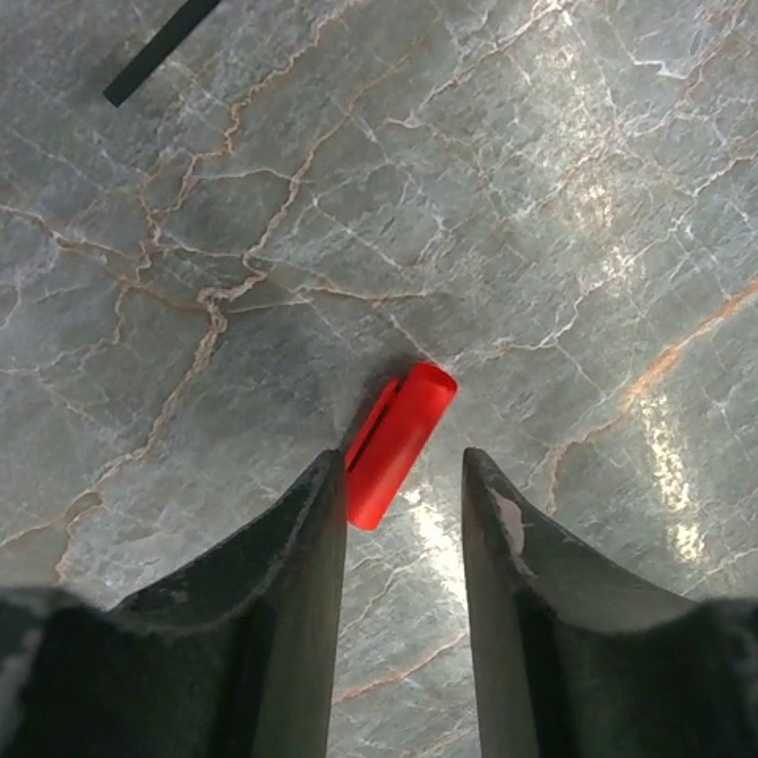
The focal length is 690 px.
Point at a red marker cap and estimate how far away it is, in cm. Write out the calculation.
Position in the image: (412, 403)
Edge pixels: (363, 426), (416, 458)
Apparent size = sqrt((416 - 363)^2 + (458 - 426)^2) = 62 px
Physical size: about 1.4 cm
Depth = focal length * physical size / apparent size = 690 * 1.4 / 62 = 15.6 cm
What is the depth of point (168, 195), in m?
0.127
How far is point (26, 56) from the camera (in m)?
0.112
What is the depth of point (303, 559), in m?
0.091
